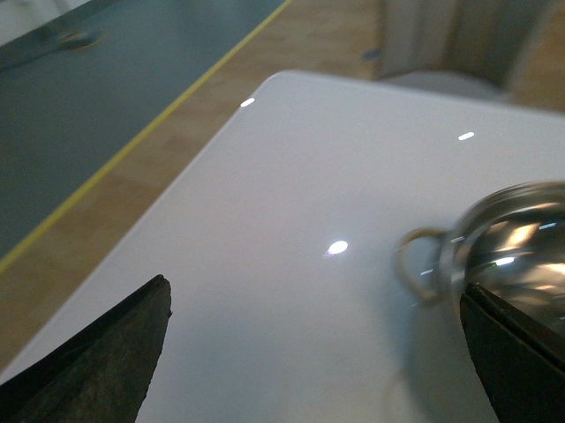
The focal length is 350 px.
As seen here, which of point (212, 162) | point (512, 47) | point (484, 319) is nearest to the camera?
point (484, 319)

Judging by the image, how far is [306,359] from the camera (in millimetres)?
392

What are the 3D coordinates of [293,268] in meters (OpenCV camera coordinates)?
(0.015, 0.069, 0.470)

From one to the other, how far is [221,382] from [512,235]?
33.6cm

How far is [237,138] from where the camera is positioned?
664 mm

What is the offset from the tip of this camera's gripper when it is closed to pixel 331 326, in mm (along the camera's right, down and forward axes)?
(49, 108, 312)

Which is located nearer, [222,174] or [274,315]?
[274,315]

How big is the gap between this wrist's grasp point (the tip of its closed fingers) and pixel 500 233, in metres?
0.308

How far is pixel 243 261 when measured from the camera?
48.5 cm

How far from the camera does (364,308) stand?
424 millimetres

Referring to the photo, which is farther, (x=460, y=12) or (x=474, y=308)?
(x=460, y=12)

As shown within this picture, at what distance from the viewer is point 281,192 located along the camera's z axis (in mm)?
565

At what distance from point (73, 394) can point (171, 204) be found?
52.5 centimetres

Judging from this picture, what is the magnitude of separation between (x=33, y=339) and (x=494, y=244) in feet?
1.745

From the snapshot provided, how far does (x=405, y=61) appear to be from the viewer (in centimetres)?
124.6

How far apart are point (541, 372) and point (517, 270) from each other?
33.4 cm

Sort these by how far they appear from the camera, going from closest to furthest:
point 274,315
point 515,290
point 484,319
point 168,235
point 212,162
point 484,319 → point 515,290 → point 274,315 → point 168,235 → point 212,162

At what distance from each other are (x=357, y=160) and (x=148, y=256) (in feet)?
1.200

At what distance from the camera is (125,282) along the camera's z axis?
0.475 meters

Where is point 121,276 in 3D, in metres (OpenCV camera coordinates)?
(-0.221, 0.082, 0.482)

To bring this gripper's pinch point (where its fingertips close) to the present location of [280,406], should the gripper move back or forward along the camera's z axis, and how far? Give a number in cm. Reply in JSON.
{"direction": "forward", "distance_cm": 26.2}

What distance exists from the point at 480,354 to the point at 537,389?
0.057ft

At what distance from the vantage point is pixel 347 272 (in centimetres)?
45.8

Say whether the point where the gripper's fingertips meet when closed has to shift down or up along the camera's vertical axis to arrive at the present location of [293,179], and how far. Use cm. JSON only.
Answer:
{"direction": "up", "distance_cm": 8.3}

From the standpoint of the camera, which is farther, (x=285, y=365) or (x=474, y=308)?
(x=285, y=365)

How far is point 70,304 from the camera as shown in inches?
18.00

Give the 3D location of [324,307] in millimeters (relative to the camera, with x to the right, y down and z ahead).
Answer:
(52, 112, 430)
